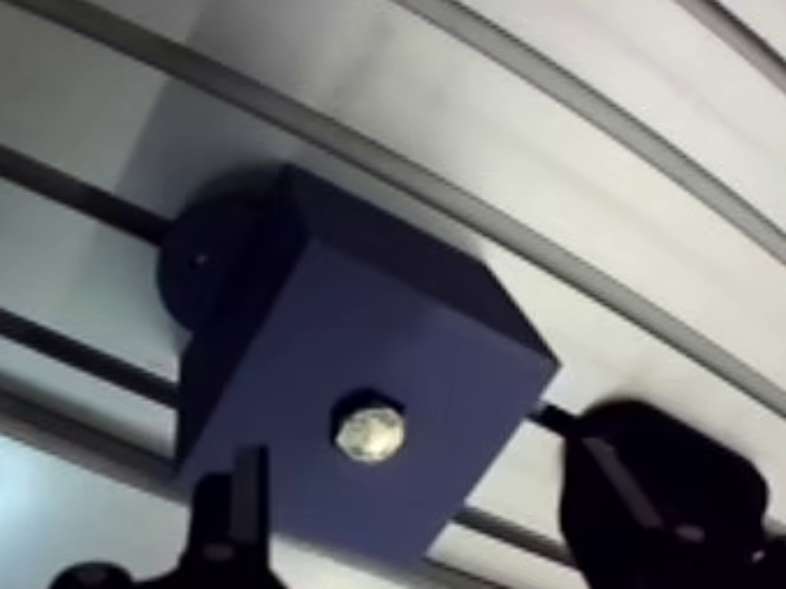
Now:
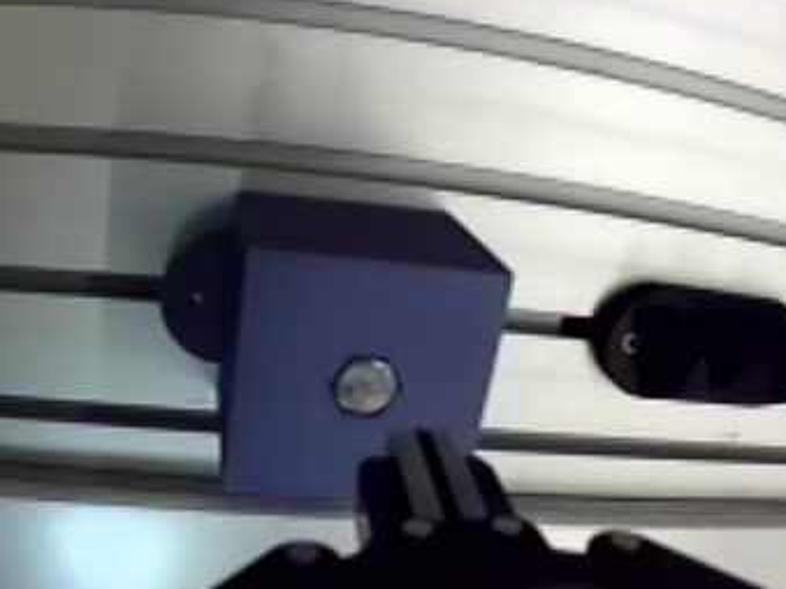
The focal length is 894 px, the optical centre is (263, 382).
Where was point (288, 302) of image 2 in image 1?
[328, 310]
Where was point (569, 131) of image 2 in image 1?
[633, 229]
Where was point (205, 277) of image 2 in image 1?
[219, 241]
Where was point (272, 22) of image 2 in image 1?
[395, 2]
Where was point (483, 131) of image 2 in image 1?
[553, 196]
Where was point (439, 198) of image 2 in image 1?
[481, 246]
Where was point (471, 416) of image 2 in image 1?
[461, 491]
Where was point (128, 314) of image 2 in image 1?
[119, 247]
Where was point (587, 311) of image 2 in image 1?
[577, 411]
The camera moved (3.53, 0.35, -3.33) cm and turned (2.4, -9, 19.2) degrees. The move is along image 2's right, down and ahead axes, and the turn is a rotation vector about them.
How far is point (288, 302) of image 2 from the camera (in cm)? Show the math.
Same point in image 1: (328, 310)
Lens distortion: small
Without the rotation = (328, 310) rotated by (-2.4, 9, -19.2) degrees = (447, 304)
Parallax in x = 447 - 288 = 159 px
Pixels from centre = 447 - 263 = 184 px
Depth = (focal length · move right - pixels from centre · move ahead) / parallax = (894 · 3.53 - 184 · (-3.33)) / 159 = (3155.82 - (-612.72)) / 159 = 3768.54 / 159 = 23.7 cm
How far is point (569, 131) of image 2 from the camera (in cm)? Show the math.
Same point in image 1: (633, 229)
Lens distortion: too large to triangulate
Estimated depth ≈ 29.2 cm
